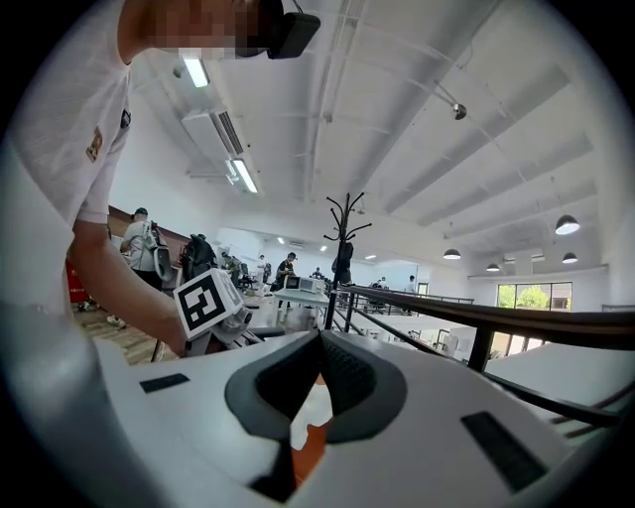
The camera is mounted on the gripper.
Input: So how far away from us is pixel [214, 166] in this picture?
Output: 3.21 m
Input: So how far away from us is pixel [354, 128] in this picture?
Output: 2.50 m
Input: So how far away from us is pixel [449, 204] in this picture?
Output: 4.11 m
Input: So how far away from us is pixel [301, 315] in this picture?
Output: 4.14 m
Input: So how far away from us is pixel [425, 311] in this picture?
Output: 0.57 m
Input: So how far away from us is pixel [289, 216] in this picture?
Output: 5.28 m
Input: Give me the depth of pixel [332, 159].
Output: 3.45 m
